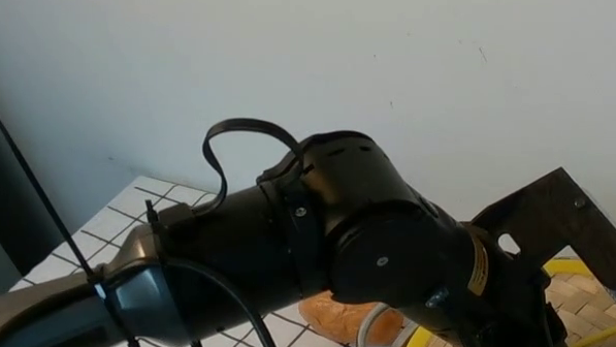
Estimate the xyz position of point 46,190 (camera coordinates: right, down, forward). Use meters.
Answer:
(-0.344, 0.023, 1.302)

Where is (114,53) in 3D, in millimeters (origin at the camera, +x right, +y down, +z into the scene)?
(-196, -123, 996)

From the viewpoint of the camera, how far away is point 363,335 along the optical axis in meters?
0.72

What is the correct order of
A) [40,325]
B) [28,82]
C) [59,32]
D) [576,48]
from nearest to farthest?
[40,325] < [576,48] < [59,32] < [28,82]

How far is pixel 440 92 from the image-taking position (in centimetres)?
74.7

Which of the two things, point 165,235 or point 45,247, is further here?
point 45,247

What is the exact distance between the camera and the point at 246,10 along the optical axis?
825mm

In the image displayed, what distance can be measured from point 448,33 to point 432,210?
26.9cm

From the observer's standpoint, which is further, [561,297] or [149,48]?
[149,48]

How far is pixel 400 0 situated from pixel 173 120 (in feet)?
1.22

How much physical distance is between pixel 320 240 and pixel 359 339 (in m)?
0.30

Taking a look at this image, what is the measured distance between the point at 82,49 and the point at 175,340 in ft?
2.13

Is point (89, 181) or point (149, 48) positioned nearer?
point (149, 48)

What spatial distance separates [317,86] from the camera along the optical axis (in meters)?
0.83

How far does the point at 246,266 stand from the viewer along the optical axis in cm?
42.9

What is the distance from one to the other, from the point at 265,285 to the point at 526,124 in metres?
0.35

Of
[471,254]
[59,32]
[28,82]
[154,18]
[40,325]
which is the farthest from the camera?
[28,82]

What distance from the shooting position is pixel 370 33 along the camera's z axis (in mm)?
751

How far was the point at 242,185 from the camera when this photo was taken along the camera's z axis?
1.01 m

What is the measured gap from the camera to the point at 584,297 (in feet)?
2.14

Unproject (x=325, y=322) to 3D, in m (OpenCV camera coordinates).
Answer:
(0.015, 0.129, 0.812)

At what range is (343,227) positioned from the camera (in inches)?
16.77

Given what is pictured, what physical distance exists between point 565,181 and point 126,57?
579 millimetres
